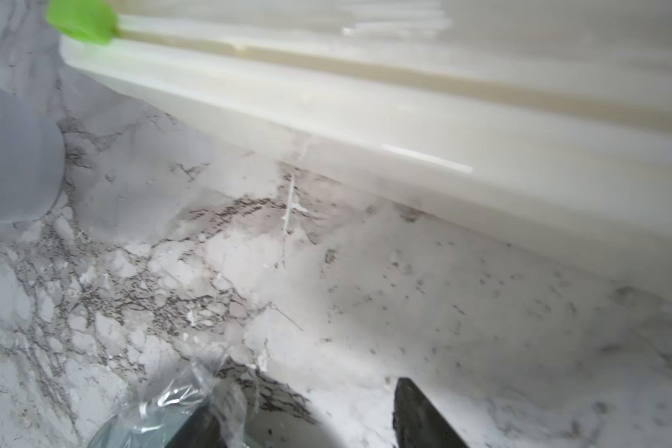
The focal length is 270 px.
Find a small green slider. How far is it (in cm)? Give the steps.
Pixel: (84, 19)
Opposite edges: (48, 22), (116, 22)
Size in the image = 116 - 48 = 68 px
True size ≈ 2.1 cm
Depth = focal length × true size / size in the image = 270 × 2.1 / 68 = 8.3 cm
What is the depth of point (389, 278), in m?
0.121
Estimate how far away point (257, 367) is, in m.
0.147
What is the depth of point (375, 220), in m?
0.125
